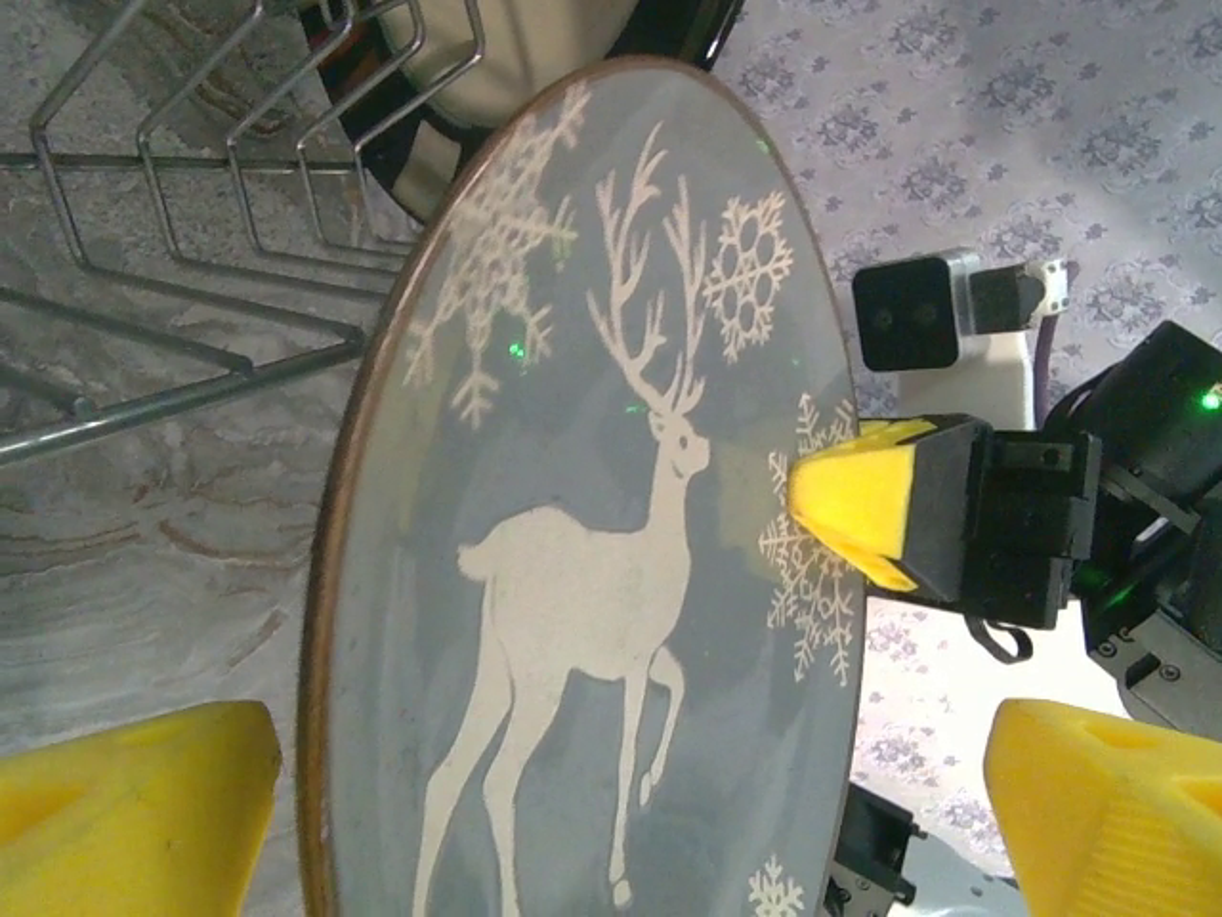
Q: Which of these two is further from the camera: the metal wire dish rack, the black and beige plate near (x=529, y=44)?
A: metal wire dish rack
